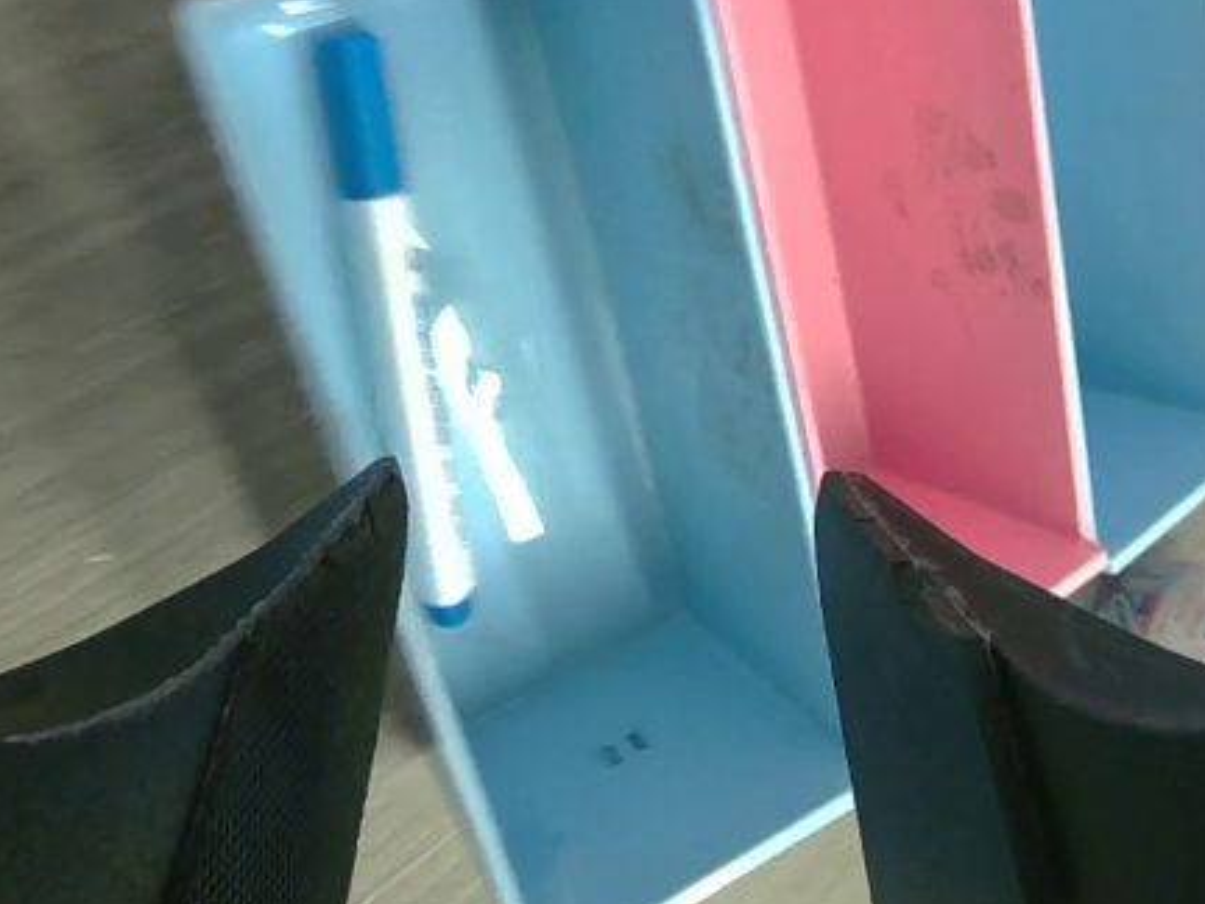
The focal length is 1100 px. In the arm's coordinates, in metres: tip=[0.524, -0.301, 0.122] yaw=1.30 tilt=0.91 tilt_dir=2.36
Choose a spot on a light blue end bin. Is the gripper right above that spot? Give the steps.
Light blue end bin: pixel (631, 696)
Spot straight below the gripper: (386, 389)
Error right in the picture ≈ 0.046 m
Error up in the picture ≈ -0.069 m
Picture right, in the arm's axes = (cos(yaw), sin(yaw)) = (cos(1.30), sin(1.30)) = (0.267, 0.964)
Picture up, in the arm's axes = (-sin(yaw), cos(yaw)) = (-0.964, 0.267)
Move = error right × picture right + error up × picture up = 0.046 × (0.267, 0.964) + (-0.069) × (-0.964, 0.267) = (0.079, 0.026) m
Goal = tip + move = (0.524, -0.301) + (0.079, 0.026) = (0.603, -0.275) m
Length of the move = √(0.079² + 0.026²) = 0.083 m
Lined up (within 0.02 m)? 0.083 ≥ 0.02, so no
